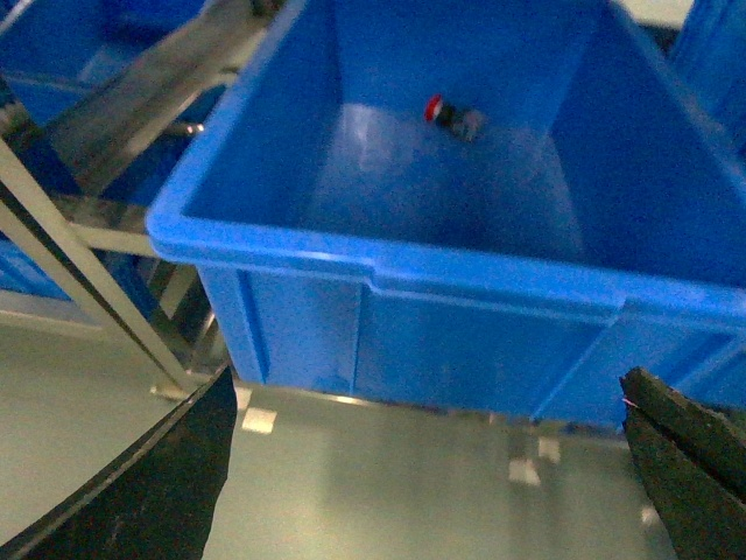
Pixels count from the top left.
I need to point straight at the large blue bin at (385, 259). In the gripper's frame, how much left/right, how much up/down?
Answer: left: 0.006 m and down: 0.034 m
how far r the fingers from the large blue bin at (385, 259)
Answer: 0.136 m
